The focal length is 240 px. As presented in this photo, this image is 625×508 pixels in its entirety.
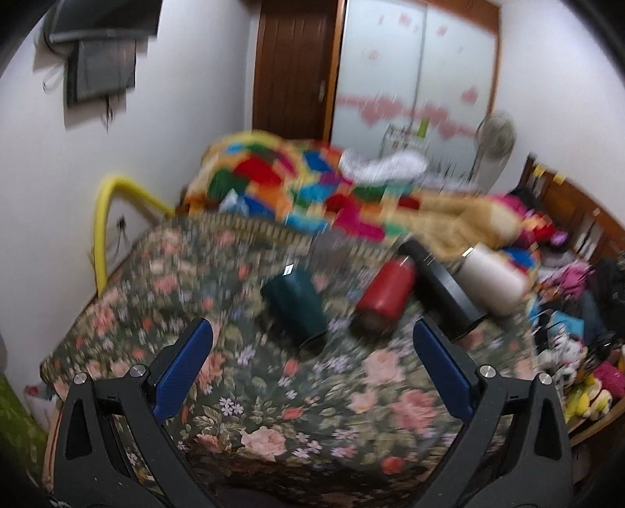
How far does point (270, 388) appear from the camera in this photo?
248mm

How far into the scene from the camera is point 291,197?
76.7 centimetres

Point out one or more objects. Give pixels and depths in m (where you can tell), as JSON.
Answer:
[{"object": "black cup", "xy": [445, 288], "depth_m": 0.316}, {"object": "clear glass", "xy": [332, 250]}, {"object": "white cup", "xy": [493, 279], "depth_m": 0.318}, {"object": "floral cloth", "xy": [297, 395], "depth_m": 0.243}, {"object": "yellow tube", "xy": [103, 226]}, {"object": "red bottle", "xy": [385, 294], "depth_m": 0.299}]

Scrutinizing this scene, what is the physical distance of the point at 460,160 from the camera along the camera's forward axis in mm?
1882

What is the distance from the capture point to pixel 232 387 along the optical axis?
9.50 inches

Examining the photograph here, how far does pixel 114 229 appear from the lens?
95.1 cm

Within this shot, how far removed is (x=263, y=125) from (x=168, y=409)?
2.959m

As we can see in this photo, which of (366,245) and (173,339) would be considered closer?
(173,339)

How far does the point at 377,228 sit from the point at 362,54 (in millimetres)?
1816

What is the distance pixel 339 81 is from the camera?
66.32 inches

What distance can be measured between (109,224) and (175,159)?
723 mm

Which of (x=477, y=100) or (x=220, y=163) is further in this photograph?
(x=477, y=100)

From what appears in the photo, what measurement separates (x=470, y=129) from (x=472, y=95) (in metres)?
0.354

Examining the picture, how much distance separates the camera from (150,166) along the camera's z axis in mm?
1152

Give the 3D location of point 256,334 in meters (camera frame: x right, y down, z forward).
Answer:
(-0.077, 0.111, 0.305)

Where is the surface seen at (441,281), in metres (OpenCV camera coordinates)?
(0.194, 0.044, 0.325)

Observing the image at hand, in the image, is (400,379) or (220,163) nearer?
(400,379)

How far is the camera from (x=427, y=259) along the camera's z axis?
0.359 m
